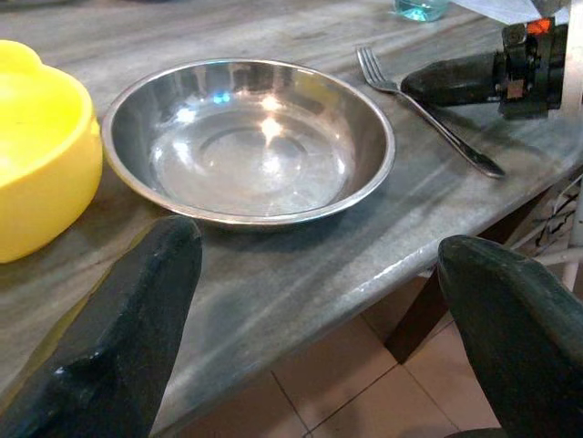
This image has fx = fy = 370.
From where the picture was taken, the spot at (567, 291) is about 7 cm away.
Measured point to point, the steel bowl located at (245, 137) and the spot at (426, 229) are 13 cm apart.
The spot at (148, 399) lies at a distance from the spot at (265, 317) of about 10 cm.
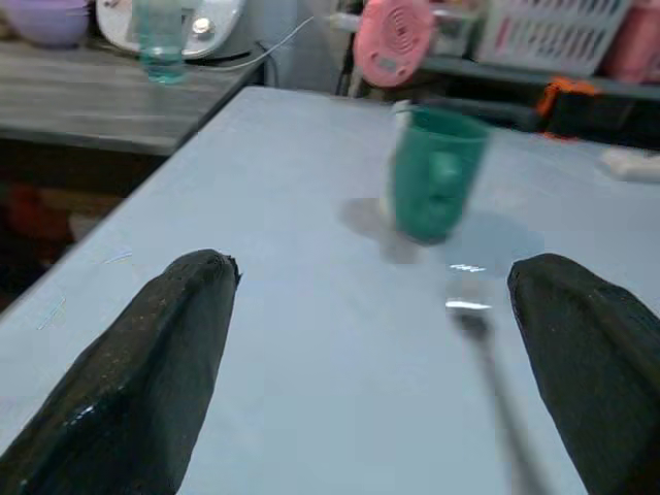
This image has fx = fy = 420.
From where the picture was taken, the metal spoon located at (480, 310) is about 28 cm away.
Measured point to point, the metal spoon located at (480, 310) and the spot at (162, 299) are 25 cm apart.
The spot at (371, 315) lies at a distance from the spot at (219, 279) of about 19 cm.
